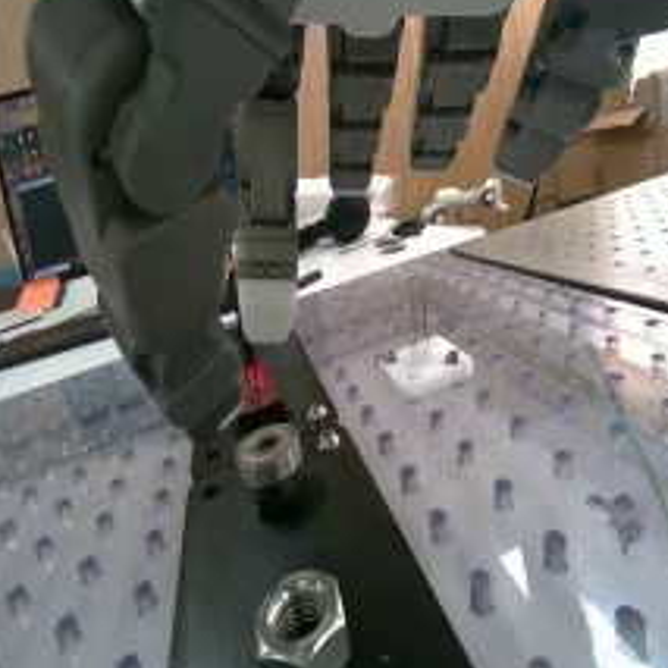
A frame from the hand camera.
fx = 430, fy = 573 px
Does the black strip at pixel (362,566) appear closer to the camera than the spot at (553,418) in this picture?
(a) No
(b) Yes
(b)
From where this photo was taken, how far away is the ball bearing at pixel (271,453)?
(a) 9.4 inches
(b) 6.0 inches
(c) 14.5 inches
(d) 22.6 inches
(b)
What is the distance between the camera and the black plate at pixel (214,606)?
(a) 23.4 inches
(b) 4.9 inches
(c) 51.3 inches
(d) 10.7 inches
(b)
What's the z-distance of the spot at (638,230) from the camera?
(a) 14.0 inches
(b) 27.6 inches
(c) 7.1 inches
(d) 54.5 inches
(a)
